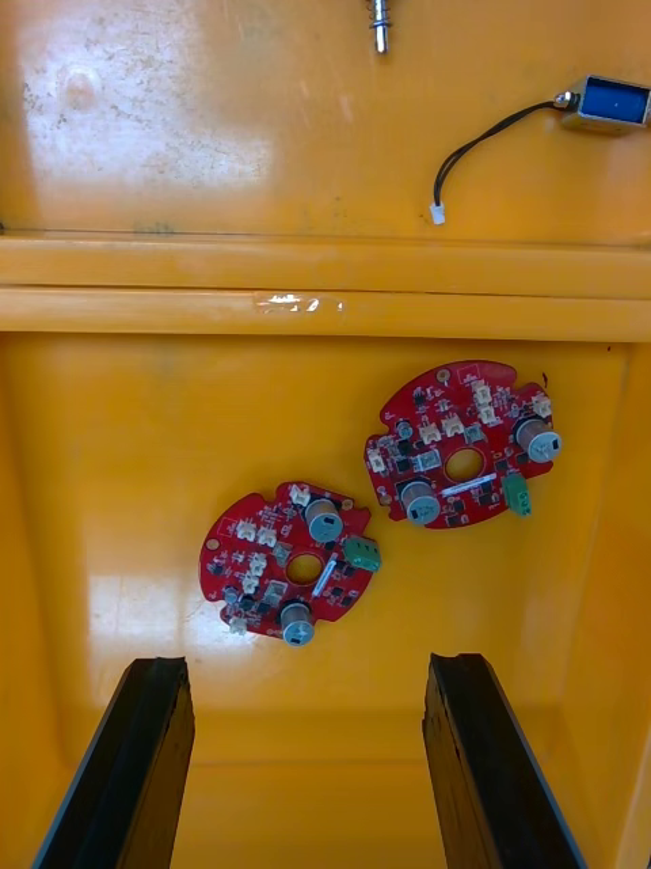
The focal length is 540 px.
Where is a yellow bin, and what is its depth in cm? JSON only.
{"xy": [195, 261], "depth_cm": 17.8}
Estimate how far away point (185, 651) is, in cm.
30.0
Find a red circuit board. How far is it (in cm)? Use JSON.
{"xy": [426, 424], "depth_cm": 24.9}
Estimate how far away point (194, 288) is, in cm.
18.1
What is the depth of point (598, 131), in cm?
22.4
